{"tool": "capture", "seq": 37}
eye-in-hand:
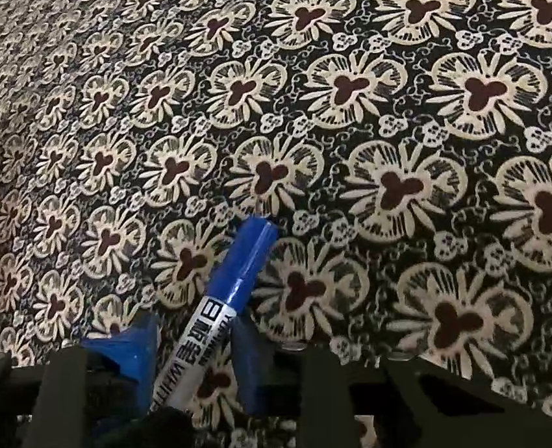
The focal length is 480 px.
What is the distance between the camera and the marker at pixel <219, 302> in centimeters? 14.3 cm
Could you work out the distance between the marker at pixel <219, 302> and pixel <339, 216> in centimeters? 5.5 cm
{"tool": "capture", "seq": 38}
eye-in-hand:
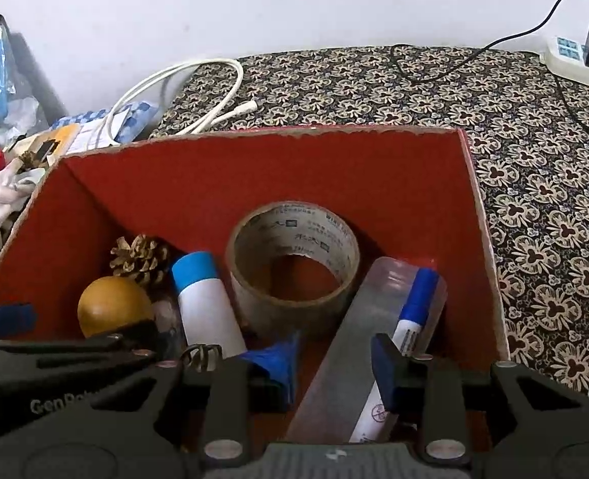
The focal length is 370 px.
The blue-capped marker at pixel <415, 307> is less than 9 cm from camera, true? no
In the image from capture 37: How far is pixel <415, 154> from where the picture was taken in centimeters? 16.4 cm
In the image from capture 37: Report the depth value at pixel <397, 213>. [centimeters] 16.1 cm
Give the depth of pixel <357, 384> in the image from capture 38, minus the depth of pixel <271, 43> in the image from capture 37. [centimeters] -3.1 cm
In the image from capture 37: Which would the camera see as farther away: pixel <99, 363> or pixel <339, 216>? pixel <339, 216>
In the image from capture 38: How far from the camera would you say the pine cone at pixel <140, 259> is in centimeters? 28.9 cm
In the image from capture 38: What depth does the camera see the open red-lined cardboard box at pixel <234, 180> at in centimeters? 24.7 cm
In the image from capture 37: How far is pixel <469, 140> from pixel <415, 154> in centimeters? 2.0 cm
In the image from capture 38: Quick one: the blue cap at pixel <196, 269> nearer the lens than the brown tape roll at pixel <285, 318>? no
